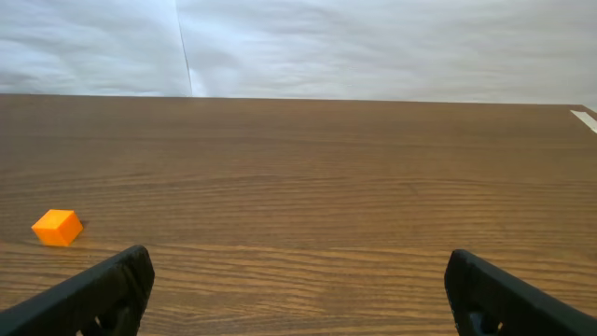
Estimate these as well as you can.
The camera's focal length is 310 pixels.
(1) How far must the jaws travel forward to reach the level of the orange cube at (57, 228)? Reply in plain English.
Solution: The approach depth from the fingertips to the orange cube at (57, 228) is about 13.4 cm.
(2) Say whether the orange cube at (57, 228) is left of the gripper. Yes or no?
Solution: yes
